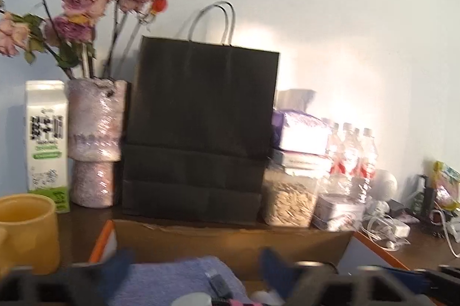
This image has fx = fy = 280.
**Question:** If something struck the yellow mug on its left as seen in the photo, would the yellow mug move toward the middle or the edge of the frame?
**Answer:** the middle

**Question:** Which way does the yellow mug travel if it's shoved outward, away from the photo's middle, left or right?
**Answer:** left

